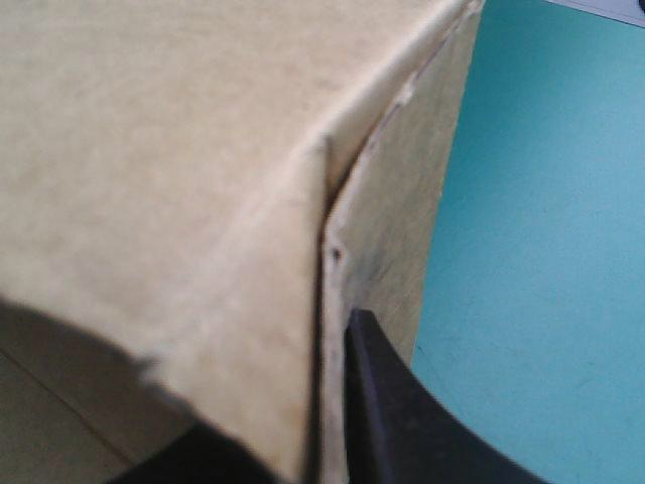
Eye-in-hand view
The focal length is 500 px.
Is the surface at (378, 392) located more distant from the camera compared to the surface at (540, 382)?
no
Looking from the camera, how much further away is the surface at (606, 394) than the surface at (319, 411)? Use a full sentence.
With the surface at (319, 411) set to zero depth, the surface at (606, 394) sits at 129 mm.
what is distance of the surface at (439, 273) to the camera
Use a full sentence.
The depth of the surface at (439, 273) is 253 mm.
